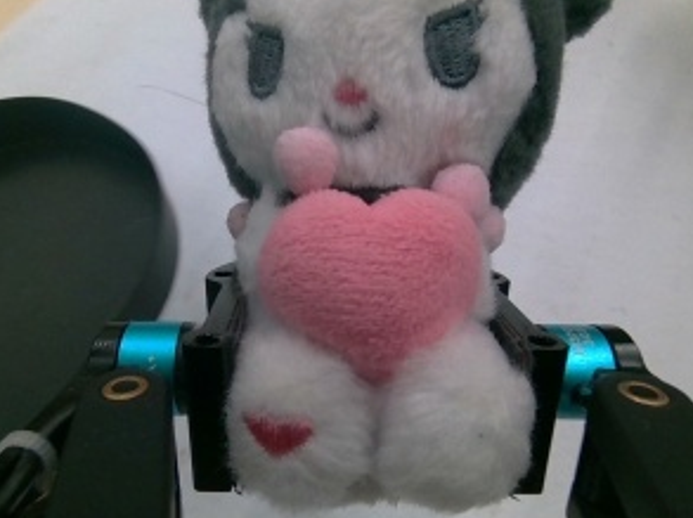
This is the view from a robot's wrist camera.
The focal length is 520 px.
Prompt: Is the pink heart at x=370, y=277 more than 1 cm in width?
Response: Yes.

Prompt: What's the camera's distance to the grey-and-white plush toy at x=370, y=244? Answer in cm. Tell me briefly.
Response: Roughly 5.3 cm from the viewpoint.

